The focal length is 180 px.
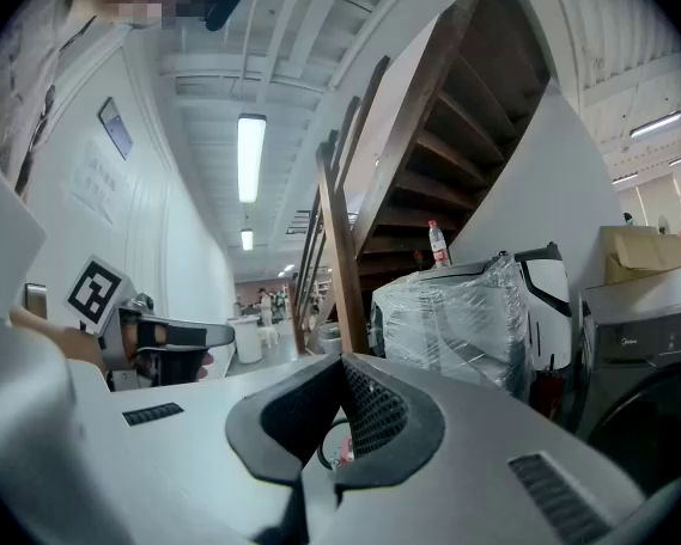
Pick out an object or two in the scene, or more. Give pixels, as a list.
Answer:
- vacuum cleaner (335, 446)

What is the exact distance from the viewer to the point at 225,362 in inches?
95.86

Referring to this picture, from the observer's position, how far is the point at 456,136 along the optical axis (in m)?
0.877

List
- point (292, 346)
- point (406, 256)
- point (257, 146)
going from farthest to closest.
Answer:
point (292, 346)
point (406, 256)
point (257, 146)

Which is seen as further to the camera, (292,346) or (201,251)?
(292,346)

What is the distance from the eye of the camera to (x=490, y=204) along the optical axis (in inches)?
53.23

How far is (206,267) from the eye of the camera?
2.217 metres

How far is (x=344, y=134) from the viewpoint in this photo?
1.163 metres

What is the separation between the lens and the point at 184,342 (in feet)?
0.426

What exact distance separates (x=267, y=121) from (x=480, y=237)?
2.295 m

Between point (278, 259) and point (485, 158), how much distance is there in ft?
15.308

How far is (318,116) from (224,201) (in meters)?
2.098

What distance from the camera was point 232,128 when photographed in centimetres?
126.5

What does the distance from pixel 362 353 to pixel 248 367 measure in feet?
8.080

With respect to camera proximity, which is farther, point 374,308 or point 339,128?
point 339,128

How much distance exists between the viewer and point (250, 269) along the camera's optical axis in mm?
4410

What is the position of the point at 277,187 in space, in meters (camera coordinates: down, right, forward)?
(-1.220, -0.906, 2.341)

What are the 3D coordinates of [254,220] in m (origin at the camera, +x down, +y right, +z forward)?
(-1.021, -1.701, 3.272)
